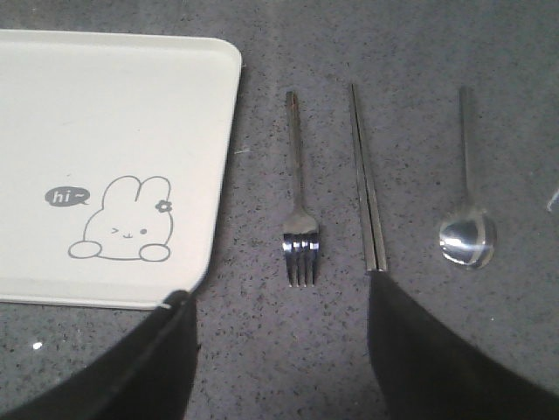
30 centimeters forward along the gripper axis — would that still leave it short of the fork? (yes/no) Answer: no
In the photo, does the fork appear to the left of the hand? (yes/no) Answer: no
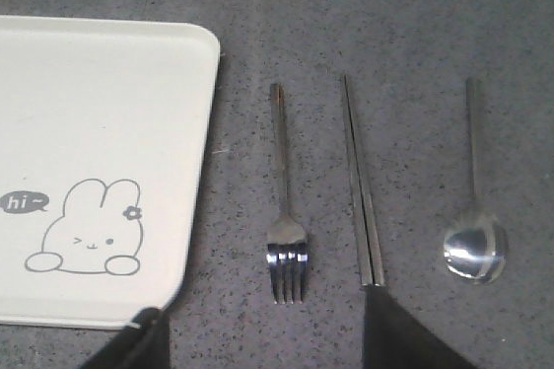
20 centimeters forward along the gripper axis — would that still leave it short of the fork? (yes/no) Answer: no
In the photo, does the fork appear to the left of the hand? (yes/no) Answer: no
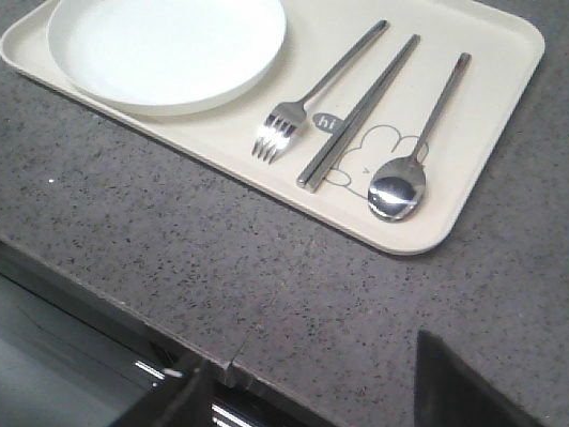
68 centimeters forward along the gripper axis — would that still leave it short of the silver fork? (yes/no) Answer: no
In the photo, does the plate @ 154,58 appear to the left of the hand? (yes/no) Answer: yes
